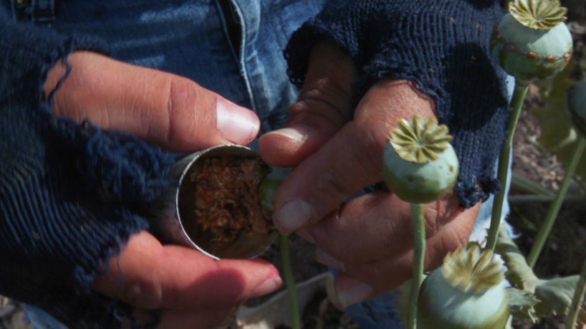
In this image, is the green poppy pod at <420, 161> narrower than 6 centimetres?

Yes

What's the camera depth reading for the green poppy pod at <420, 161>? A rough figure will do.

About 55 centimetres

